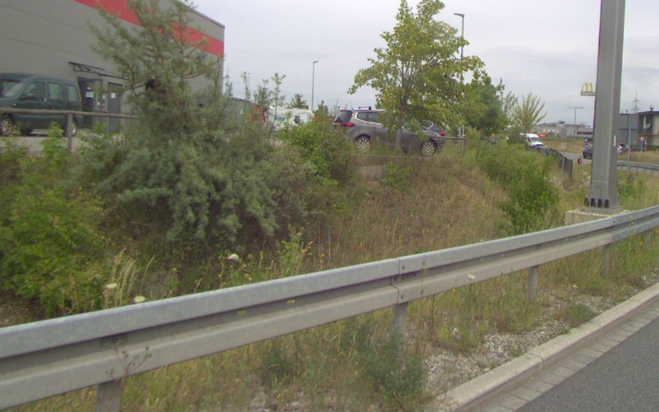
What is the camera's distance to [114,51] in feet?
25.7

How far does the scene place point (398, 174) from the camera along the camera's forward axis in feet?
47.3

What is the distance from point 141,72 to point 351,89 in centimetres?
724

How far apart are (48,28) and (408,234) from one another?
15602 mm

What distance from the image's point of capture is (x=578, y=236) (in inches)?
228

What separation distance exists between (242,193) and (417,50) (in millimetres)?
6919

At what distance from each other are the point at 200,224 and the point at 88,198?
1.96 m

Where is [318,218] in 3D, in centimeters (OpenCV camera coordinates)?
(-20, 25, 1143)

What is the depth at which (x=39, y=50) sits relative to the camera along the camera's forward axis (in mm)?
19836

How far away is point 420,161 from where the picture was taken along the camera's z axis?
1614cm

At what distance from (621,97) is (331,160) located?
645cm

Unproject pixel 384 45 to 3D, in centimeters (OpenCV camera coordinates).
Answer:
(162, -452, 1558)

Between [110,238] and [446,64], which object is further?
[446,64]

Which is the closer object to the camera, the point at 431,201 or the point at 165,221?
the point at 165,221

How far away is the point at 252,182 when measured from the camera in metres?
8.69

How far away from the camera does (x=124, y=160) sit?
27.7 feet

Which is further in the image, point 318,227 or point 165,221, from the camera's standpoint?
point 318,227

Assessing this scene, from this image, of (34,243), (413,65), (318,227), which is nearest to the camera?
(34,243)

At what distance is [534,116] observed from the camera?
41965mm

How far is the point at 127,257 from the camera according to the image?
8.66 m

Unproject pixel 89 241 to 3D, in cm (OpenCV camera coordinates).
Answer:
(-315, 43, 749)

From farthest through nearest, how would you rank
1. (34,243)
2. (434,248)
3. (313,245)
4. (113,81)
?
(434,248) > (313,245) > (113,81) > (34,243)

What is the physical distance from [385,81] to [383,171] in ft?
8.07
